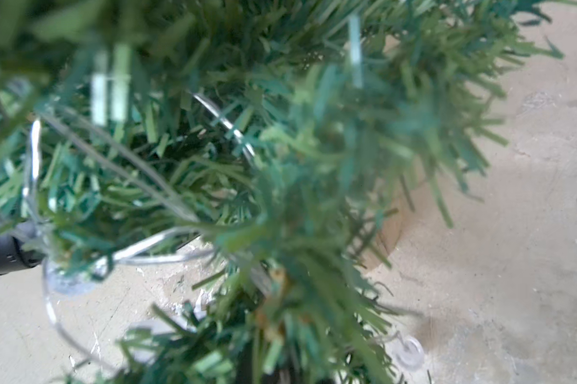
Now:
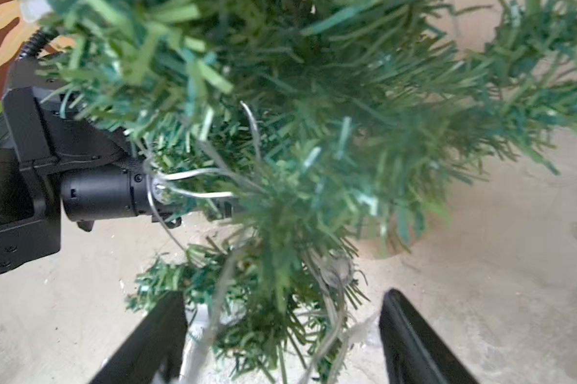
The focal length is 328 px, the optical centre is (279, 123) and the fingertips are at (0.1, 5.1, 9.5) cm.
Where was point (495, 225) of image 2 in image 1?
[495, 214]
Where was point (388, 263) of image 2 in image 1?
[387, 279]
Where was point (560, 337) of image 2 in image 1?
out of view
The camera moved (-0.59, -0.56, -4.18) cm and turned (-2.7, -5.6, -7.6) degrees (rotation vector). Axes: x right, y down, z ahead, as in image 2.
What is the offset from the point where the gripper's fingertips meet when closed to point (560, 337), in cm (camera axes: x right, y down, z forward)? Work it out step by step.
Match in image 1: out of view, so can't triangulate
Depth ≈ 21.0 cm
Right of the camera ≈ 18.0 cm
Down from the camera ≈ 12.8 cm
Offset = (right, down, depth) − fingertips = (18.0, 12.8, 21.0) − (0.1, 5.1, 9.5) = (17.9, 7.7, 11.5) cm
Between the fingers? no
